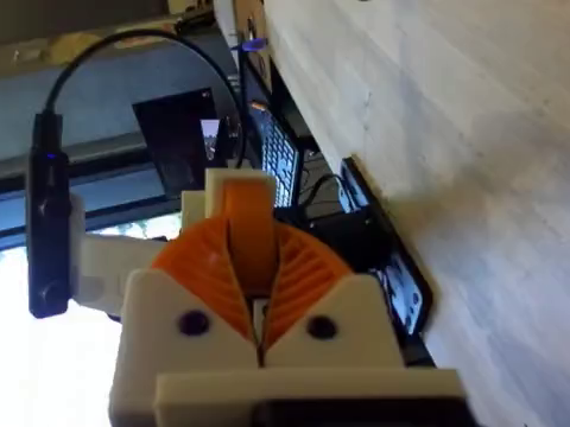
the spot at <280, 153>–the spot at <372, 269> distance (mm) = 457
3D distance between the spot at <111, 127> and the spot at <229, 23> (mm) = 1497
deeper of the spot at <372, 269> and the spot at <229, 23> = spot at <229, 23>
